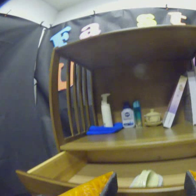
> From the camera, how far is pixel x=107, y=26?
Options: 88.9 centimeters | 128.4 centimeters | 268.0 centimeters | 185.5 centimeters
128.4 centimeters
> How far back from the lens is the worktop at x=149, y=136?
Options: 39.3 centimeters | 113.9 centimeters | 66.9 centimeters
39.3 centimeters
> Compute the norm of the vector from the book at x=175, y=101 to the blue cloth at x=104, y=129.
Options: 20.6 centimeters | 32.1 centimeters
32.1 centimeters
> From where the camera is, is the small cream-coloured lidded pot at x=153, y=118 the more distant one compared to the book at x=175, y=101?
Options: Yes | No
Yes
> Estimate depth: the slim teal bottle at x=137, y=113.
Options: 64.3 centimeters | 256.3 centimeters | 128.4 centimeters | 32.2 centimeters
64.3 centimeters
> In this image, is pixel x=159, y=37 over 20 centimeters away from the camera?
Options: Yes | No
Yes
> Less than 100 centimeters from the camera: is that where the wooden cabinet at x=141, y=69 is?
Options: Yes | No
Yes
